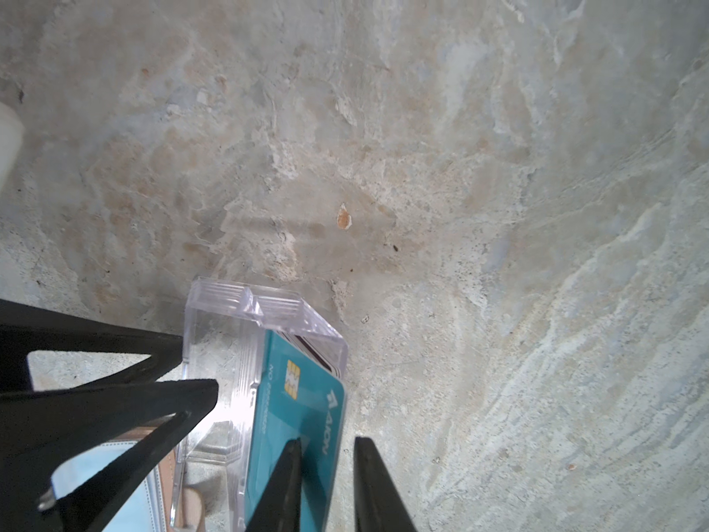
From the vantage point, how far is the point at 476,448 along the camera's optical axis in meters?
0.19

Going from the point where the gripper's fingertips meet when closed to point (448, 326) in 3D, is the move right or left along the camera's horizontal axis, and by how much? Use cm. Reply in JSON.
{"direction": "right", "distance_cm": 6.2}

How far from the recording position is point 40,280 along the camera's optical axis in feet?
0.51

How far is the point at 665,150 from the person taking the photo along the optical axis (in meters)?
0.18

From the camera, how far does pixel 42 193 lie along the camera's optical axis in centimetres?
15.3

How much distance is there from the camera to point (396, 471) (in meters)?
0.18

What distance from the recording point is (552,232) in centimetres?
18.0

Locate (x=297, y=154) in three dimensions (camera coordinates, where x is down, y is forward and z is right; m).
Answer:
(-0.056, 0.165, -0.032)

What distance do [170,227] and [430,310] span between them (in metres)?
0.15

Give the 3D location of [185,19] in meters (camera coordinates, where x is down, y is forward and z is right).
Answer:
(-0.119, 0.154, -0.088)

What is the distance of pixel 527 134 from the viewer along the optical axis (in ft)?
0.58

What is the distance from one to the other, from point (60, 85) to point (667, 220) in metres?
0.34

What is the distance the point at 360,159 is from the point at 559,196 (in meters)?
0.11

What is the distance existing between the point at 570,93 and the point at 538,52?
0.03m

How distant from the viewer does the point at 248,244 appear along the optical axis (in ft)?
0.55

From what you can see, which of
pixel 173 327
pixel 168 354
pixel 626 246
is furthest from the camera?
pixel 626 246

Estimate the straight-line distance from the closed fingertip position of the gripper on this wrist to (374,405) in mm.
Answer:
93

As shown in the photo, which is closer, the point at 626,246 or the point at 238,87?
the point at 238,87

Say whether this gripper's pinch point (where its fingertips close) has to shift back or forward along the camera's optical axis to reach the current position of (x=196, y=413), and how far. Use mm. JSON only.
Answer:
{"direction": "forward", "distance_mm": 37}

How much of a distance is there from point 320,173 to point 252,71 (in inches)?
2.38

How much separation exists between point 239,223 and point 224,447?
0.420 ft

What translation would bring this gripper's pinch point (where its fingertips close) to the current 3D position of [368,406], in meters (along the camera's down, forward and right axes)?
(0.025, 0.087, 0.015)

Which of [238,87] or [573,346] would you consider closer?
[238,87]

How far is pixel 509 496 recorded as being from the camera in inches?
7.60

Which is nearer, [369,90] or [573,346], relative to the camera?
[369,90]

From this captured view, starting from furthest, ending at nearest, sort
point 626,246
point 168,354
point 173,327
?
point 626,246
point 173,327
point 168,354

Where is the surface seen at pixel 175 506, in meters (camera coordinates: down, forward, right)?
(0.143, 0.174, -0.115)
